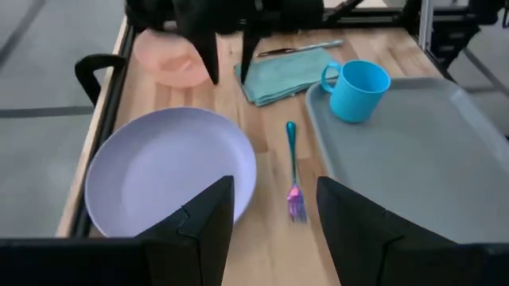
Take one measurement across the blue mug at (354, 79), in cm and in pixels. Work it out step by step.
Actual size ≈ 11.1 cm
Edge pixels: (333, 113), (367, 61)
Apparent size = √((367 − 333)² + (113 − 61)²) = 62 px
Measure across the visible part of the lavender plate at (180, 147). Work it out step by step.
Actual size ≈ 25.3 cm
Edge pixels: (85, 182), (254, 157)
Apparent size = √((254 − 85)² + (182 − 157)²) = 171 px
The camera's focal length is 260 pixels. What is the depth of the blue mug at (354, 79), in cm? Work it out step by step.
Distance from the camera = focal length × actual size ÷ apparent size = 260 × 11.1 ÷ 62 = 46.5 cm
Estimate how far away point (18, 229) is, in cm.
114.0
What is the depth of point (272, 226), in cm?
38.2
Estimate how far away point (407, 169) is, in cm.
45.0
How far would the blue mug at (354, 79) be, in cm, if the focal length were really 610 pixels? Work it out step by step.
Distance from the camera = focal length × actual size ÷ apparent size = 610 × 11.1 ÷ 62 = 109.2 cm
